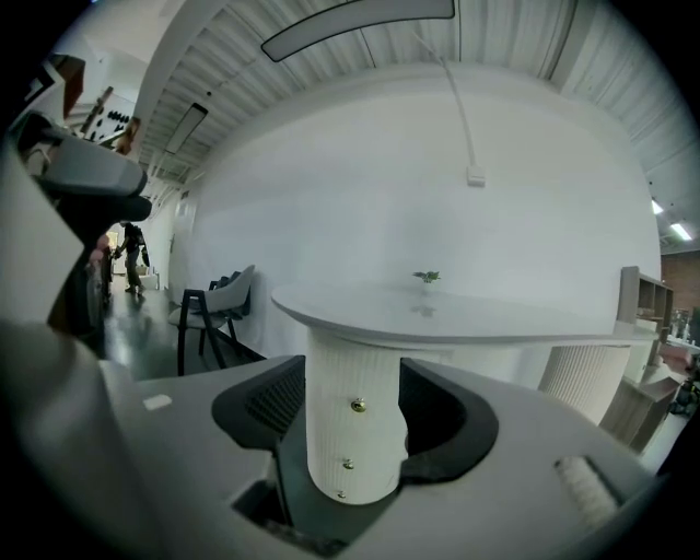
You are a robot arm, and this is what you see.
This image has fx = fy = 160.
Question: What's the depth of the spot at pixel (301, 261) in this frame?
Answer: About 93.5 cm from the camera.

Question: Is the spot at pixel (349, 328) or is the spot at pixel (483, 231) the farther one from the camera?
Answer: It would be the spot at pixel (483, 231).

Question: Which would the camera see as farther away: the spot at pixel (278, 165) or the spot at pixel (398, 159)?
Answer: That's the spot at pixel (278, 165).

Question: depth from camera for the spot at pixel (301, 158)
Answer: 96.4 cm or so.

